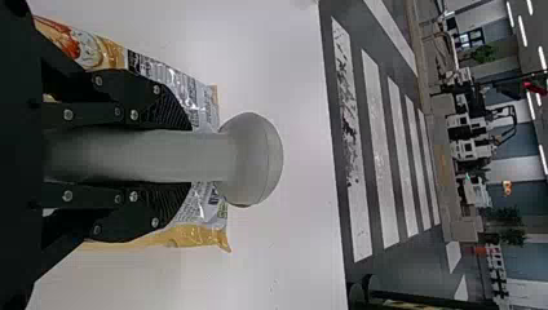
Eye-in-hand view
Operator: Does the camera see the spot at pixel (412,227) from a shorter distance than the spot at pixel (529,295)? Answer yes or no.
Robot: Yes
Operator: distance from camera to the spot at pixel (169,47)?
Robot: 0.319 m from the camera.
Operator: Give me the range from the camera to the spot at pixel (460,282).
Robot: Somewhere near 6.383 m.
Operator: Along the viewing direction, how far away is the spot at pixel (106,291)?
Robot: Maybe 0.231 m.
Operator: Looking at this photo, what's the depth of the spot at pixel (222,52)?
Robot: 0.387 m or so.
Operator: What is the distance between the camera and the spot at pixel (252,49)?
Robot: 0.441 m, roughly.
